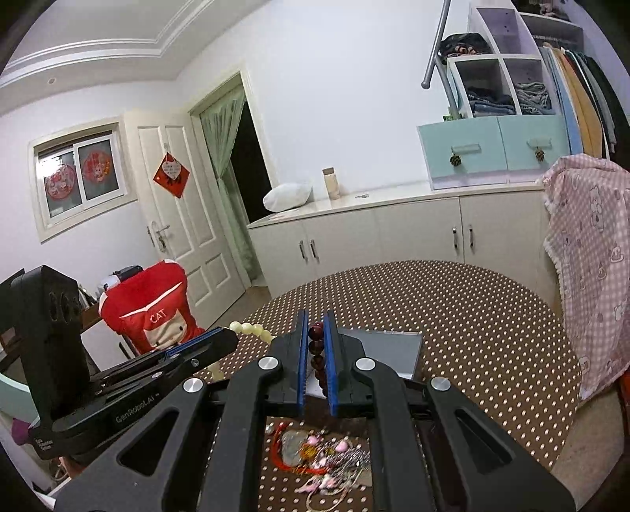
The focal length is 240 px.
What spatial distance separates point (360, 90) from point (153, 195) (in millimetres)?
1629

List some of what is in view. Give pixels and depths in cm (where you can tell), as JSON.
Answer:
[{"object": "red cover", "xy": [154, 311], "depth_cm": 84.3}, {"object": "pink checked cloth", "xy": [591, 256]}, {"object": "grey flat box", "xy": [390, 351], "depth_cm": 20.7}]

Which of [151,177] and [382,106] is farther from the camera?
[151,177]

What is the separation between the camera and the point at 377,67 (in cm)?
106.1

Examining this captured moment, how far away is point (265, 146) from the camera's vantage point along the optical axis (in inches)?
65.38

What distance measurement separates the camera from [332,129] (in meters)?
1.374

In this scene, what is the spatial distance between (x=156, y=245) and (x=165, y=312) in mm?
920

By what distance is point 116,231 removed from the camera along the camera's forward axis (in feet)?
4.578

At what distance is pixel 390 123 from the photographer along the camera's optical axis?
3.904 ft

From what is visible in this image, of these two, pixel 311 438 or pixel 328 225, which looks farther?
pixel 328 225

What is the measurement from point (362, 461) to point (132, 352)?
4.916 ft

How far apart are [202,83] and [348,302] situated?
238.8 centimetres

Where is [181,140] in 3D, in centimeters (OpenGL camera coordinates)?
(-120.6, 106.6, -178.9)

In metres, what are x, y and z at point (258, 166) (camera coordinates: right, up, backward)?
(-0.548, 0.880, -2.214)

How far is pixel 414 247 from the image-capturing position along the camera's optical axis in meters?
0.975

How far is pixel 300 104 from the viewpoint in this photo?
4.558 ft

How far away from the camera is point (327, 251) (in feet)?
3.921

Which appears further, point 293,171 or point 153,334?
point 293,171
